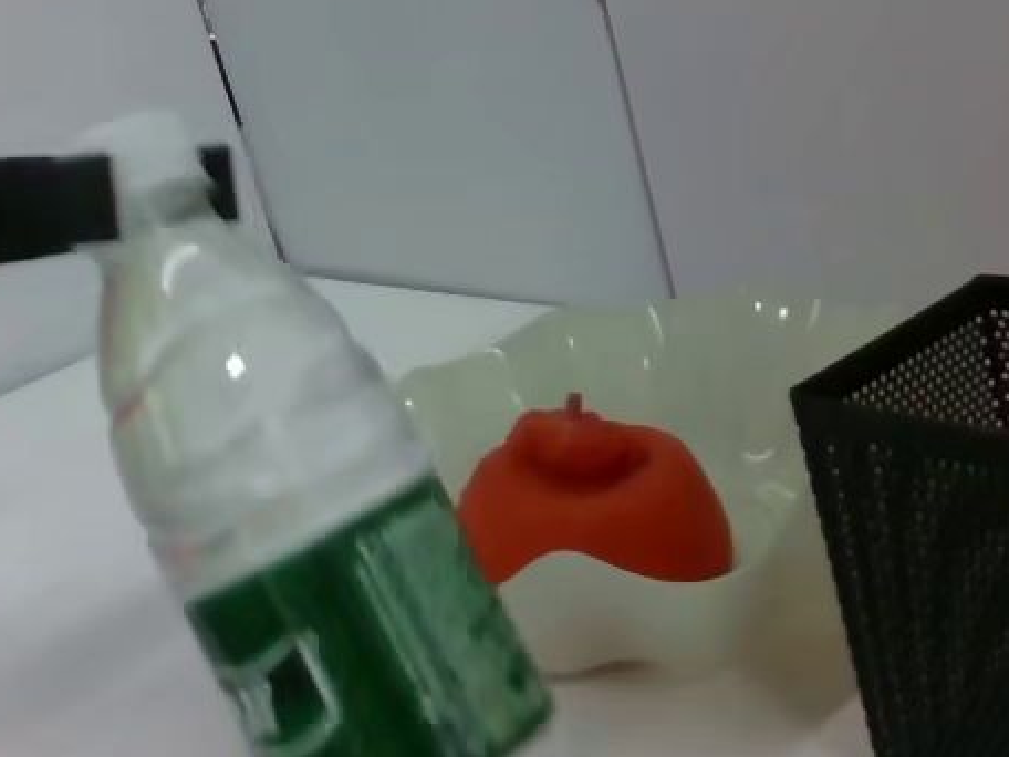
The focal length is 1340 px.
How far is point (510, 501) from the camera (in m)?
0.416
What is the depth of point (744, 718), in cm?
37.2
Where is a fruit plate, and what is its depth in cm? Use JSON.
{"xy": [746, 341], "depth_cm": 51.6}
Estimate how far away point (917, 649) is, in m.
0.298
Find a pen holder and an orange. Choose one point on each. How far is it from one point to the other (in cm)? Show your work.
Pen holder: pixel (945, 507), depth ≈ 27.6 cm
Orange: pixel (602, 496), depth ≈ 40.6 cm
Gap in the image plane ≈ 4.9 cm
Depth gap = 40.6 - 27.6 = 13.0 cm
Distance = sqrt(gap in the image plane^2 + depth gap^2) = sqrt(4.9^2 + 13.0^2) = 13.9 cm
